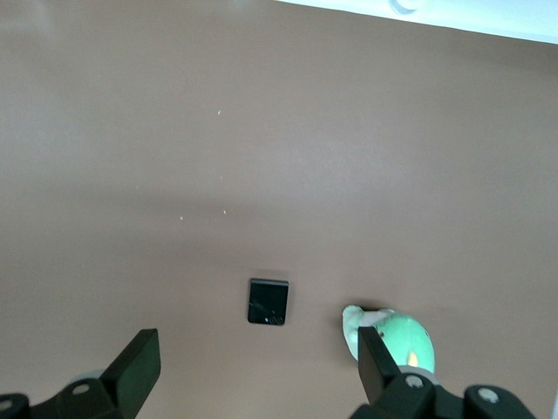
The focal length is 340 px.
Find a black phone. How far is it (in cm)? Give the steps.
Location: (268, 292)
Opposite edges: (265, 324), (269, 281)
Apparent span = √((269 - 265)² + (324 - 281)²) = 43 px
Physical span ≈ 8.5 cm
Depth = focal length × physical span / apparent span = 340 × 8.5 / 43 = 67.2 cm
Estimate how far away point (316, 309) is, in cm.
64.4
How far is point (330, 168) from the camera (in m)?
0.62
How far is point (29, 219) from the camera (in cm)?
62.3
